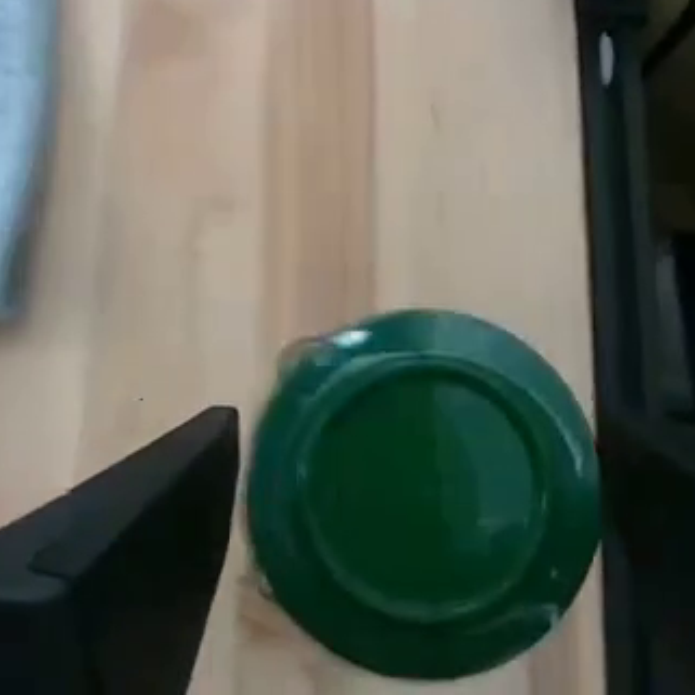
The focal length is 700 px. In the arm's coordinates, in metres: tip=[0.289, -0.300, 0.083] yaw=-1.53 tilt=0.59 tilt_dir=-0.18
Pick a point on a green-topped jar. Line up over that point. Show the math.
Green-topped jar: at (421, 490)
Where the gripper would land: (421, 434)
Error right in the picture: about -0.005 m
Error up in the picture: about -0.008 m
Picture right, in the arm's axes = (cos(yaw), sin(yaw)) = (cos(-1.53), sin(-1.53)) = (0.041, -0.999)
Picture up, in the arm's axes = (-sin(yaw), cos(yaw)) = (0.999, 0.041)
Move = error right * picture right + error up * picture up = -0.005 * (0.041, -0.999) + (-0.008) * (0.999, 0.041) = (-0.008, 0.005) m
Goal = tip + move = (0.289, -0.300) + (-0.008, 0.005) = (0.281, -0.295) m
Distance to move = sqrt((-0.008)^2 + 0.005^2) = 0.009 m
Already lined up (within 0.02 m)? 0.009 < 0.02, so yes
